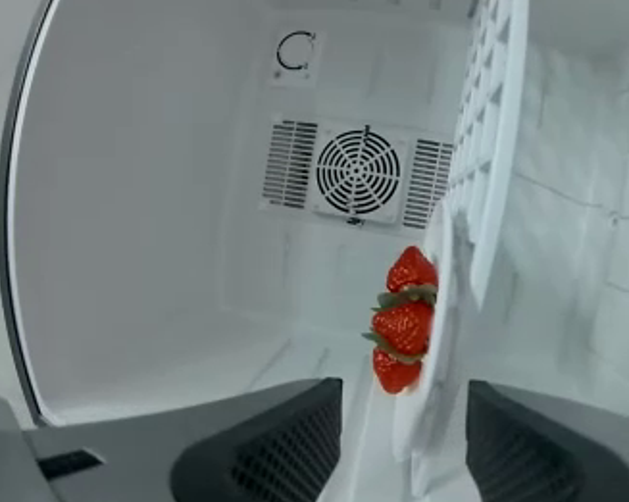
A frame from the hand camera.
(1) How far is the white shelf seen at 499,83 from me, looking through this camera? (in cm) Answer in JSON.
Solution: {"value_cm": 10}
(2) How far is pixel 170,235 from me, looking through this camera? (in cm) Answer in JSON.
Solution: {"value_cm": 26}
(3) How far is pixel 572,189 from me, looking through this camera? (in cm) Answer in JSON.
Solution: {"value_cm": 21}
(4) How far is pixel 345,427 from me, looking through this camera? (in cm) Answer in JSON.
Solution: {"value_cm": 18}
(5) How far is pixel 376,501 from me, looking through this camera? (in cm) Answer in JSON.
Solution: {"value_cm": 13}
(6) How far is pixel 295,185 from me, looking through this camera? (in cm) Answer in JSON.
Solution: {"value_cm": 30}
